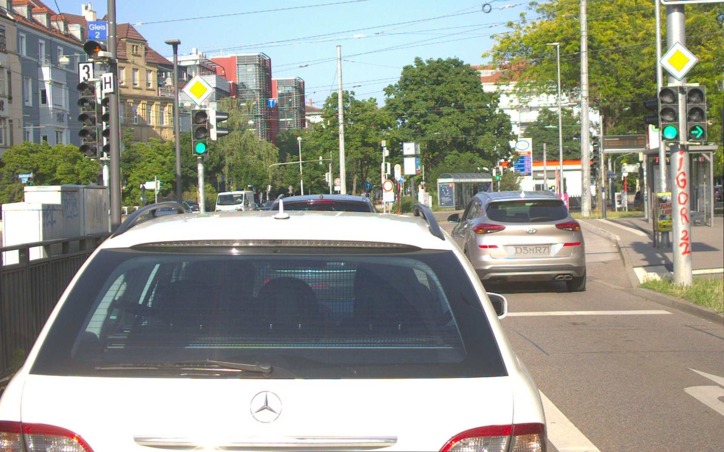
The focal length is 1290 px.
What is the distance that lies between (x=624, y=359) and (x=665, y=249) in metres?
17.0

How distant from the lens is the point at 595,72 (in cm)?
6627

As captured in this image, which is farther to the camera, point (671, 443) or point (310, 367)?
point (671, 443)

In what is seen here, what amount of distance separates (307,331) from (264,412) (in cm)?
29

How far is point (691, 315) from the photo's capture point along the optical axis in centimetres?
1665

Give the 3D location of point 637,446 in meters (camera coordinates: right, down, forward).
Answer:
(1.75, 1.41, 8.14)

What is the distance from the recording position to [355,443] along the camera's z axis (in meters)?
3.91

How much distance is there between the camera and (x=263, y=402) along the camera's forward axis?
3508 millimetres

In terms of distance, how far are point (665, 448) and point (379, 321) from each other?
492 cm

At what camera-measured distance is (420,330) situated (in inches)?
144

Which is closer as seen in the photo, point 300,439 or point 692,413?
point 300,439

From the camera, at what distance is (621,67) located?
2705 inches

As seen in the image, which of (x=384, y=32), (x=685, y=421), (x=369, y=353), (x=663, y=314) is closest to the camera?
(x=369, y=353)

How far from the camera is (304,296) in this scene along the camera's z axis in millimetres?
3725

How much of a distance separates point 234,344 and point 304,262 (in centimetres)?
33

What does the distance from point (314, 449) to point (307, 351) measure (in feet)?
0.99

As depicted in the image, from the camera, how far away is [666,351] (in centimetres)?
1291

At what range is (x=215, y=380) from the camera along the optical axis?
3562mm

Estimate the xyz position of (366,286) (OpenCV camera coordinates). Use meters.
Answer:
(0.02, 0.19, 3.86)

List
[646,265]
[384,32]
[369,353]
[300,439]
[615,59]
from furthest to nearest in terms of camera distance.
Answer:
[615,59]
[384,32]
[646,265]
[369,353]
[300,439]

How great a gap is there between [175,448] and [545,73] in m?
67.1

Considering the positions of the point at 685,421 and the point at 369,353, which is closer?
the point at 369,353

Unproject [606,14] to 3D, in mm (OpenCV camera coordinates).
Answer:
(13487, -11233, 70649)
